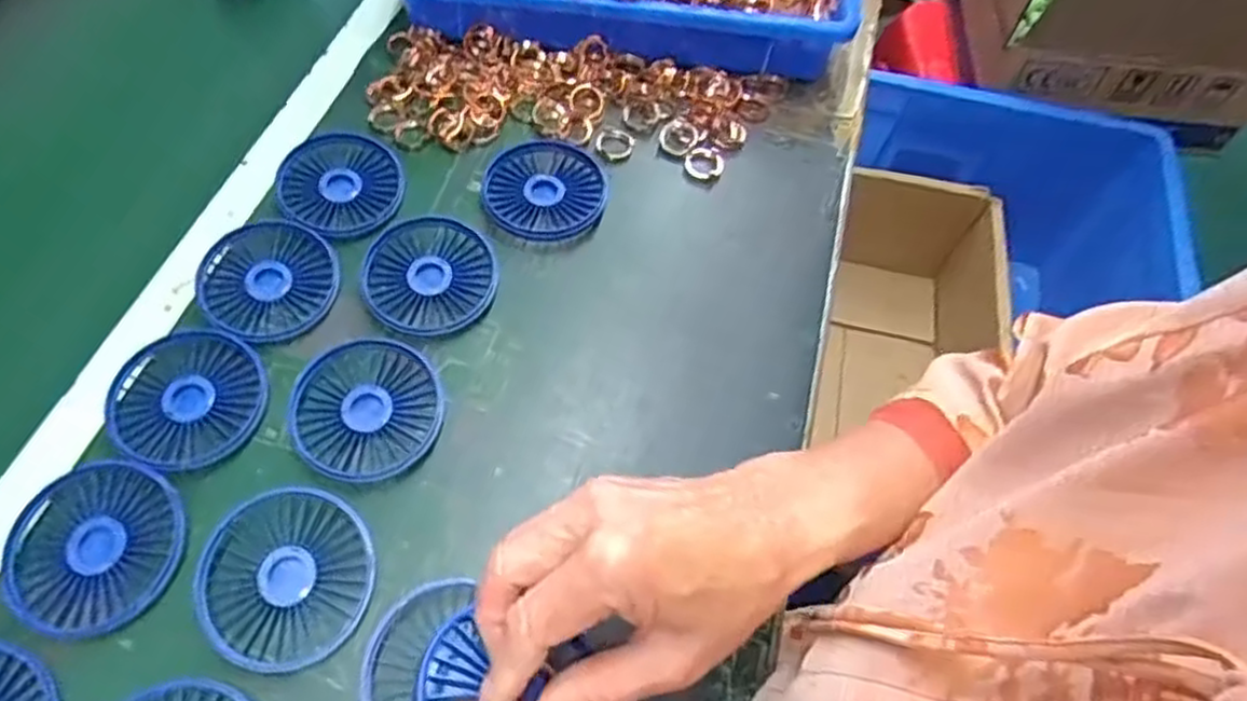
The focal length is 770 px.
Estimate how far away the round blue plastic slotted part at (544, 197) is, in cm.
55.1
